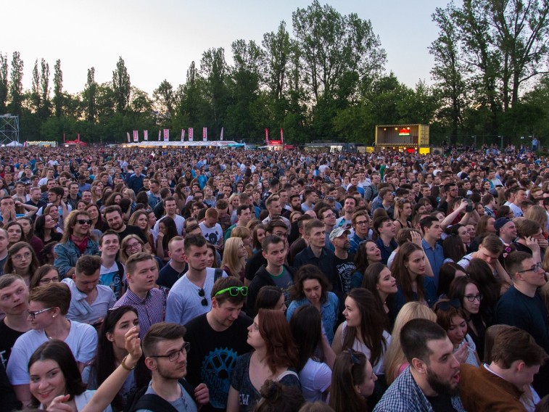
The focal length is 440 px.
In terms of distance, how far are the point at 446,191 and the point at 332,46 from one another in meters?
44.7

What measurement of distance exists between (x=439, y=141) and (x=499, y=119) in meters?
5.00

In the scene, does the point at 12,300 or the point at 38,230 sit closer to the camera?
the point at 12,300

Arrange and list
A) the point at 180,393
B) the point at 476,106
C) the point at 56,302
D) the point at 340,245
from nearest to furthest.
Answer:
the point at 180,393, the point at 56,302, the point at 340,245, the point at 476,106

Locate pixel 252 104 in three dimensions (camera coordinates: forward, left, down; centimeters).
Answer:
(5810, 298, -1353)

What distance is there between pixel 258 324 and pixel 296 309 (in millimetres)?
489

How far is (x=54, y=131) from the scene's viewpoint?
79.0m

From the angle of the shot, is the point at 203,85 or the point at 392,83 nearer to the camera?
the point at 392,83

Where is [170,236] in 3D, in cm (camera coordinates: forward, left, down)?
(674, 159, 47)

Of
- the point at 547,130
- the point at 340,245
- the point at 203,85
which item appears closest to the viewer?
the point at 340,245

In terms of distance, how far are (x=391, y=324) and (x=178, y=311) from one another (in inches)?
76.0

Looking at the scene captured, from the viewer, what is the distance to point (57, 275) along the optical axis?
4029mm

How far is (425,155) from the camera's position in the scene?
26.9m

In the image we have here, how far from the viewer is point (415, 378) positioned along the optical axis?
245 cm

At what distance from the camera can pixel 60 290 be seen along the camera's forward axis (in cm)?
326

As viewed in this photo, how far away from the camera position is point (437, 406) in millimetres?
2391

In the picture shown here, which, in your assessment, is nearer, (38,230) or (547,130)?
(38,230)

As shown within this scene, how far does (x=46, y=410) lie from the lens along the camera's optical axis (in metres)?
2.26

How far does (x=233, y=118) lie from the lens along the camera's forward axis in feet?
205

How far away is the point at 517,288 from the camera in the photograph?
3.80 m

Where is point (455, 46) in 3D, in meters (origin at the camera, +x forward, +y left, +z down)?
(38.65, -16.04, -14.14)

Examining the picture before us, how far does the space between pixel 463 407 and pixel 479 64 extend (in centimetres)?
4130

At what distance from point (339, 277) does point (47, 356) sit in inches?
122
